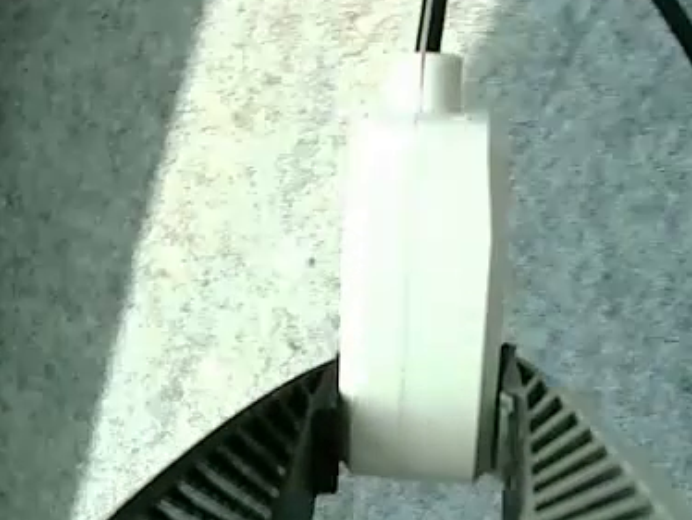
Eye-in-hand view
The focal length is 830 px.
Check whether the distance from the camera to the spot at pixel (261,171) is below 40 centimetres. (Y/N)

Y.

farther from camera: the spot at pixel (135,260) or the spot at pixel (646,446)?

The spot at pixel (135,260).

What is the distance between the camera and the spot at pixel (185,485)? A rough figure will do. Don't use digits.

Ten centimetres.

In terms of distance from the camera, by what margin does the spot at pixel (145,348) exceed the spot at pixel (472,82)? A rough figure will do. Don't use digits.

Eight centimetres.

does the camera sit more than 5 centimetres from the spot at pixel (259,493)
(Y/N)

Y.

